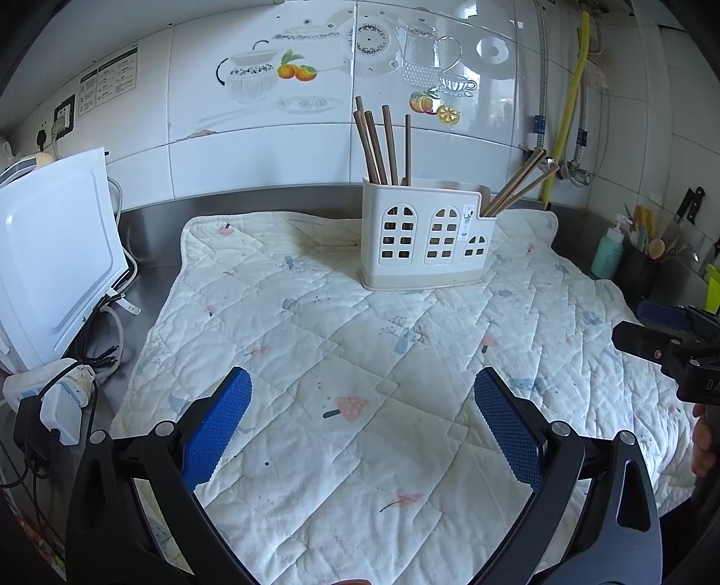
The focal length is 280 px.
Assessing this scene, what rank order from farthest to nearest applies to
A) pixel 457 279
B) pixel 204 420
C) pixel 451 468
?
pixel 457 279 > pixel 451 468 > pixel 204 420

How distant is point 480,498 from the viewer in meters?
0.145

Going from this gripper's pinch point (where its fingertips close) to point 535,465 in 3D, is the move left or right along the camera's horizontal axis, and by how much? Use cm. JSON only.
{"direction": "right", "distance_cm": 4.9}

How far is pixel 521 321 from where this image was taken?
326mm

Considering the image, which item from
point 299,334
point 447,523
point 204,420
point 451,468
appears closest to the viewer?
point 204,420

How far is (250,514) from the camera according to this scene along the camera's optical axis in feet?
0.428

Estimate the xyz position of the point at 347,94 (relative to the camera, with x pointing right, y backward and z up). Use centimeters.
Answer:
(-2.5, -37.5, 32.6)

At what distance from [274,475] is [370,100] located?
20.14 inches

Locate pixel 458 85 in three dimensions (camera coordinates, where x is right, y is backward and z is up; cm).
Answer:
(17.5, -38.4, 37.8)

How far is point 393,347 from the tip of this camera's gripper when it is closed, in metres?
0.159

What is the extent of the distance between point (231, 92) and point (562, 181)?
730 mm

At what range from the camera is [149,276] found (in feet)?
1.347

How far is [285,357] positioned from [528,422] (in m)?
0.233

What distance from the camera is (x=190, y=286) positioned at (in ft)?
1.189

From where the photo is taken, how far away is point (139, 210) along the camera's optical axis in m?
0.386

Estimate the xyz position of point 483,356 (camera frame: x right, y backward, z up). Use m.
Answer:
(0.129, -0.274, -0.070)

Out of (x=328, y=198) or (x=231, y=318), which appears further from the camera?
(x=328, y=198)

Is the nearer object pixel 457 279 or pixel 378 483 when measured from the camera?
pixel 378 483

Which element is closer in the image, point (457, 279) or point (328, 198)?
point (457, 279)

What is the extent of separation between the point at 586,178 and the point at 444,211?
0.434 metres

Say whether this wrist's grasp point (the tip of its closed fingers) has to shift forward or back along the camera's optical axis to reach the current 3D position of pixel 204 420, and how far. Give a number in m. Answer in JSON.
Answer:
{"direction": "back", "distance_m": 0.060}

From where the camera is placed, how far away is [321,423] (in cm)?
20.3

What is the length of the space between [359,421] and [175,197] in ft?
1.592

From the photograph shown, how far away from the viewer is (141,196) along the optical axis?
38.3 centimetres

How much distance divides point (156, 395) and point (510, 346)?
380mm

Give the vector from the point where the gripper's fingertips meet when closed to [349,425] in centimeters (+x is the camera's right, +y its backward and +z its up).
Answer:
(-1.0, -7.2, -7.2)

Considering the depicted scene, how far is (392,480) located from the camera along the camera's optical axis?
164 millimetres
